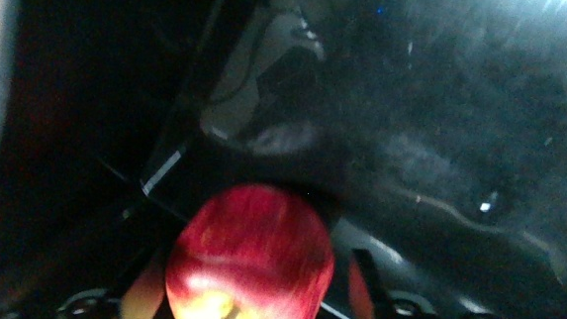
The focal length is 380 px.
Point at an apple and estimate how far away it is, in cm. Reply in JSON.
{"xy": [250, 266], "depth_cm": 13.6}
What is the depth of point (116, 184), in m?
0.188
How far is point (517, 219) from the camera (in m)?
0.171
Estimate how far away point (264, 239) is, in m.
0.143
